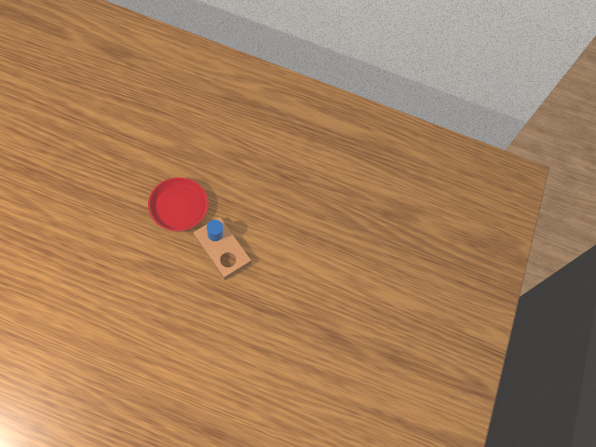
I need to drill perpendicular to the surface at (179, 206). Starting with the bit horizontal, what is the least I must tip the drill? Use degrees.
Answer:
90°
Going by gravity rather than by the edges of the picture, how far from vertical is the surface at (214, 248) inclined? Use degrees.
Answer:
90°
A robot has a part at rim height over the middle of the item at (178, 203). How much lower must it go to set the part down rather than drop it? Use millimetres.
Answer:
10 millimetres
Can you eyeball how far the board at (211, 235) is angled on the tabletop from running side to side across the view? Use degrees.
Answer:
54°
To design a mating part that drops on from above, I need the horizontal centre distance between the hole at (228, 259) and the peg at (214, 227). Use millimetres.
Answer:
36 millimetres
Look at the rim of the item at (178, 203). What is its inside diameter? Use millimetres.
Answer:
69 millimetres
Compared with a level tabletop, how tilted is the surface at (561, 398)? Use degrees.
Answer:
90°
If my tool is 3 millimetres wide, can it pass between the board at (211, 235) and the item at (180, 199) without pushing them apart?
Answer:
yep
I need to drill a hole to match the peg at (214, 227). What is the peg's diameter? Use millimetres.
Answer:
19 millimetres
